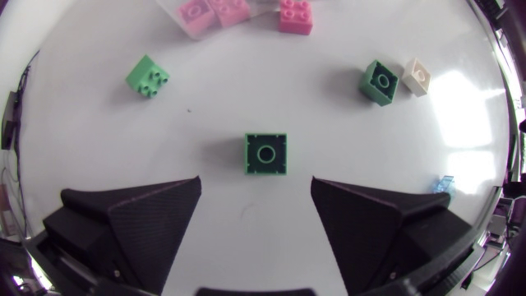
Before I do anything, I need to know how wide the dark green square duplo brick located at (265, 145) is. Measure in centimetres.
3.0 centimetres

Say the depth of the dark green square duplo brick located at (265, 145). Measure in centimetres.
13.4 centimetres

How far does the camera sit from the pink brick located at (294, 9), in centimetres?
14.9 centimetres

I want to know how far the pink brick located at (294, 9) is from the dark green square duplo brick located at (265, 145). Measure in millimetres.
134 millimetres

